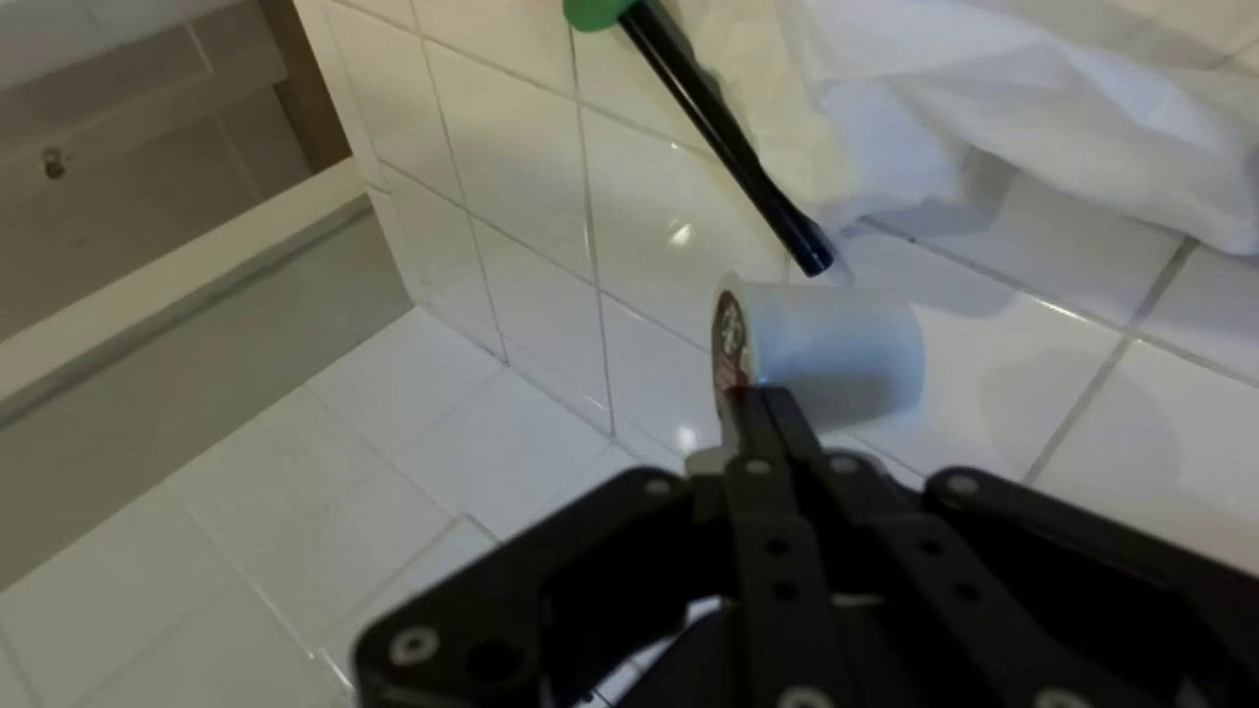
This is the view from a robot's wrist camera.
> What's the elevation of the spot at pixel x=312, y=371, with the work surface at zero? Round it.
10 cm
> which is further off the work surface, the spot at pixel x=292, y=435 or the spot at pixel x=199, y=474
the spot at pixel x=199, y=474
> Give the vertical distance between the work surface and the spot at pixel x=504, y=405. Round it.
3 cm
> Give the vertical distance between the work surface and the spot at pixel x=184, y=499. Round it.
22 cm
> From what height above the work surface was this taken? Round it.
20 cm
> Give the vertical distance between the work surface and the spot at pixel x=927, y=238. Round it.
0 cm
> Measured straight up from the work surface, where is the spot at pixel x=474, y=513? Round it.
10 cm
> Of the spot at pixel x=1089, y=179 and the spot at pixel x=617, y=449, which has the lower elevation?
the spot at pixel x=617, y=449
